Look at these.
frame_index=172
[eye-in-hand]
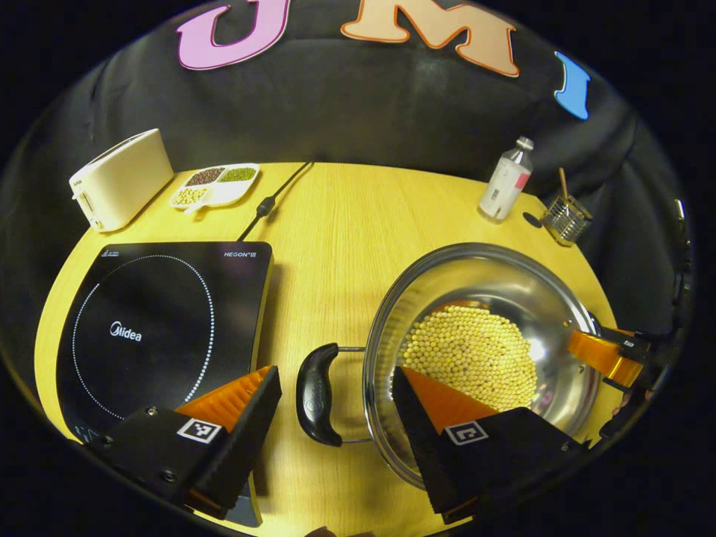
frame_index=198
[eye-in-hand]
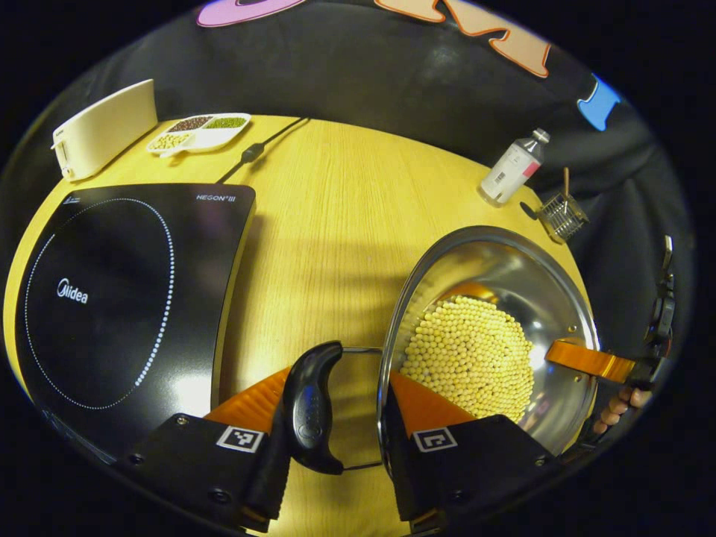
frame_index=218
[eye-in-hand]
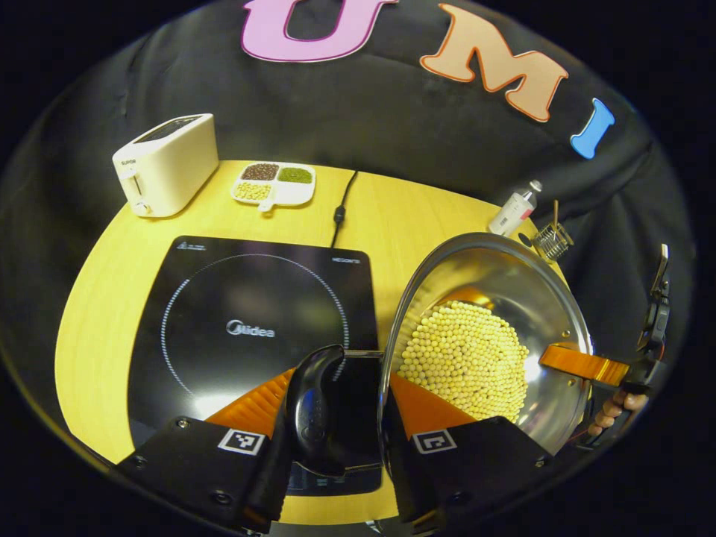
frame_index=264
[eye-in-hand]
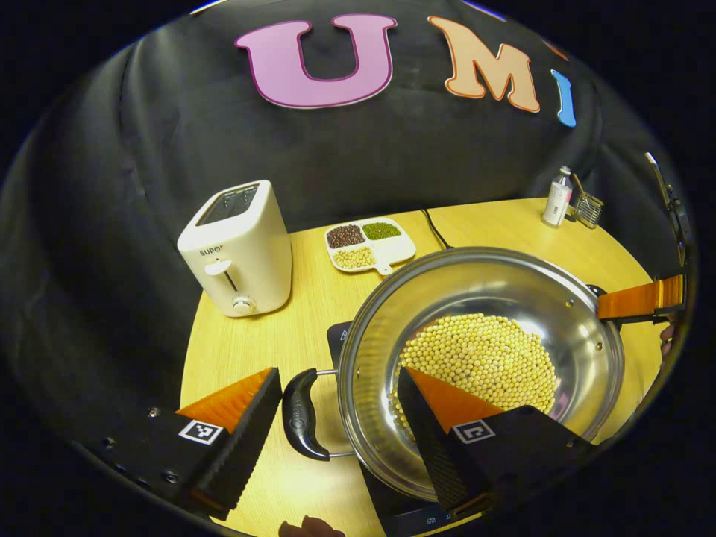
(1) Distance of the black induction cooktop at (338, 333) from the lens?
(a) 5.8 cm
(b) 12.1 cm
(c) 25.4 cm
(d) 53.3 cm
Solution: (c)
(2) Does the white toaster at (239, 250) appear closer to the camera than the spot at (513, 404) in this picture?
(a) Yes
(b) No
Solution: (b)
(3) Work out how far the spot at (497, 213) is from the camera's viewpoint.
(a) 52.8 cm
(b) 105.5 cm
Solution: (a)
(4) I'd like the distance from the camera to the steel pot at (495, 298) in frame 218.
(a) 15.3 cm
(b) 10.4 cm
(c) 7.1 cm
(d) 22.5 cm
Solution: (d)
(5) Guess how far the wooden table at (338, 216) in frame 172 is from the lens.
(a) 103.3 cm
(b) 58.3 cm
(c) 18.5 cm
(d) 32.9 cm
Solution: (d)
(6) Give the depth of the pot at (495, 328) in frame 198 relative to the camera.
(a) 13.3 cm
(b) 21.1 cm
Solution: (b)
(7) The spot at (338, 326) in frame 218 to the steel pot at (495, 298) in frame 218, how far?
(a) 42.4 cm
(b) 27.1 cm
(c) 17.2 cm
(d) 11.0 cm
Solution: (c)
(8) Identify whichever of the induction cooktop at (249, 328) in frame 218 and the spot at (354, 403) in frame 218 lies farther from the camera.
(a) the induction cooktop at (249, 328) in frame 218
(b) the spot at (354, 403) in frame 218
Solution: (a)
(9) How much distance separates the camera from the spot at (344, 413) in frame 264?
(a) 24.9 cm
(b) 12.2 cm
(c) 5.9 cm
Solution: (b)
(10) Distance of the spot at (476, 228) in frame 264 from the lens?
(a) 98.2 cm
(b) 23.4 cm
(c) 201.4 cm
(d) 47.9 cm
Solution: (d)
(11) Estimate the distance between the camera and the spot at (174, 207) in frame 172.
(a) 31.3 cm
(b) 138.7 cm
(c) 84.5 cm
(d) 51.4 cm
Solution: (a)
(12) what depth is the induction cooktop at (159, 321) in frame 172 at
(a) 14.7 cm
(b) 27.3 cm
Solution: (a)
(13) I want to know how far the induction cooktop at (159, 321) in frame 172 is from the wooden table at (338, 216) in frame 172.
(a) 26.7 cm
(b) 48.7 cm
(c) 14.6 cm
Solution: (a)
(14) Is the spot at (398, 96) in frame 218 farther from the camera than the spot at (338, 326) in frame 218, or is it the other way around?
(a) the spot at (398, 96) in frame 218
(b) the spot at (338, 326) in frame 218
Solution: (a)
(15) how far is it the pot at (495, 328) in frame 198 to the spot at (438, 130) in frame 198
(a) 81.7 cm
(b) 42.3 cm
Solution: (b)
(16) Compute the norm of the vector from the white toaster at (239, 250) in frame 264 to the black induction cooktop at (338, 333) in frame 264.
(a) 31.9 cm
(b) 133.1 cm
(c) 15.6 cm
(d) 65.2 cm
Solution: (c)
